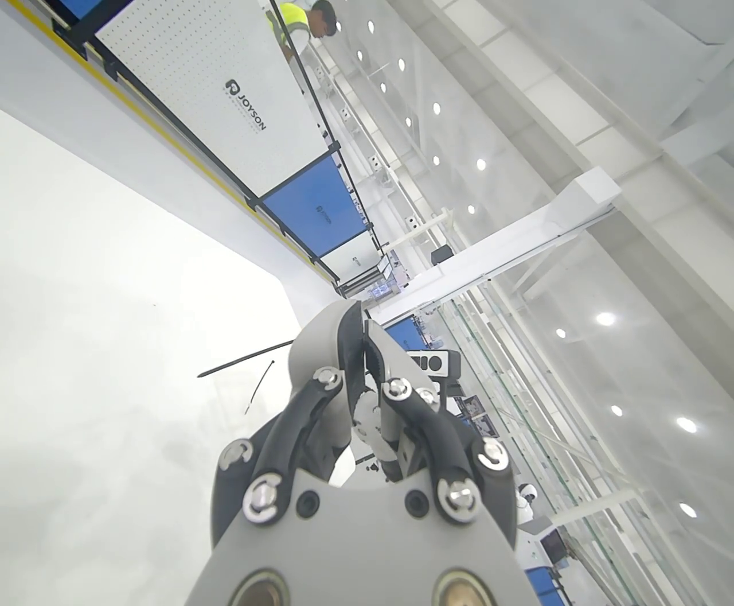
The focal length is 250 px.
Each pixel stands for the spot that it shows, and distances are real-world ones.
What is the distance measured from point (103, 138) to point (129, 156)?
8.4 centimetres

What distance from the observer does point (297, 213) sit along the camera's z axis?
2.028m

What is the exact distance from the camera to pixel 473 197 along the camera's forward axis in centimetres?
391.9

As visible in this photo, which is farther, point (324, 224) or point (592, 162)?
point (592, 162)

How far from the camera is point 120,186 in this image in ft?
1.193

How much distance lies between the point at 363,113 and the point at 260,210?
3.527 m

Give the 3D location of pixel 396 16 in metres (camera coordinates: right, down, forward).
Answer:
(0.525, -4.070, 3.598)

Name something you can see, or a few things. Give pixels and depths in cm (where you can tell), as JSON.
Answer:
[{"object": "zip tie", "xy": [240, 360]}, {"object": "ceiling", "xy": [574, 143], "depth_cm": 262.5}]

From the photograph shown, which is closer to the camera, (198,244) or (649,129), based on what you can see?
(198,244)

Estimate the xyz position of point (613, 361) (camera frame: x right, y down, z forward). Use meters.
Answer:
(3.055, 0.662, 3.061)

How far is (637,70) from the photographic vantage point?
231.8cm

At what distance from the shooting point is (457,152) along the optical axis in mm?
3811

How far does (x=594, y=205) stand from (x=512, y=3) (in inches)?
100.66

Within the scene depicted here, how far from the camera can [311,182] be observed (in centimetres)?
187.1

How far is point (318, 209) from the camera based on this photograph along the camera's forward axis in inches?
81.17

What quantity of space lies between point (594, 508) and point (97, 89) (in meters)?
5.554

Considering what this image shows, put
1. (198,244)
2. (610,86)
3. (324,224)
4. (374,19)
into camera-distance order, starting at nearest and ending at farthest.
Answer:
(198,244) → (324,224) → (610,86) → (374,19)

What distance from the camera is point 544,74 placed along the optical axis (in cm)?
280.0
